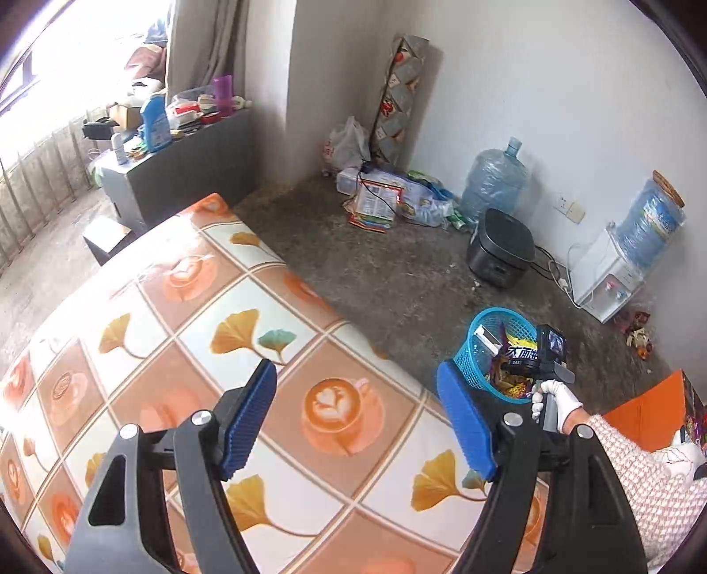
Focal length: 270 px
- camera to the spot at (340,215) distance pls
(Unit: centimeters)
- Roughly 109.0 cm.
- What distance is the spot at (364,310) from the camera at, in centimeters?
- Depth: 82.8 cm.
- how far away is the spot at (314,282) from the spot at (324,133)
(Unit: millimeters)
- About 761 mm, straight-line.
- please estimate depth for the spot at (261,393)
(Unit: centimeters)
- Depth: 9.3 cm.
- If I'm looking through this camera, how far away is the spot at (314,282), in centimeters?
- It's roughly 86.4 cm from the lens.
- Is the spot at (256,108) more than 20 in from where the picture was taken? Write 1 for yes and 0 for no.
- 1
